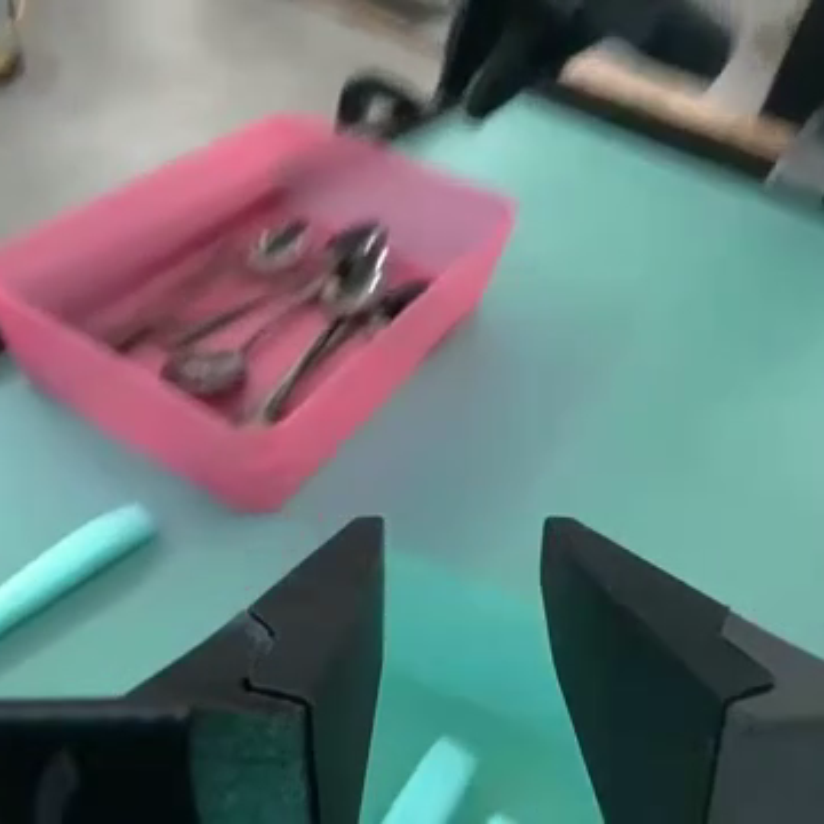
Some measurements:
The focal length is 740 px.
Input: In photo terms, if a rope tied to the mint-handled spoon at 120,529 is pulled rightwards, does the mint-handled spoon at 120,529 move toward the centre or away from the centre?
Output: toward the centre
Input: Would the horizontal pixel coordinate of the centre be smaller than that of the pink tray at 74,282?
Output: no
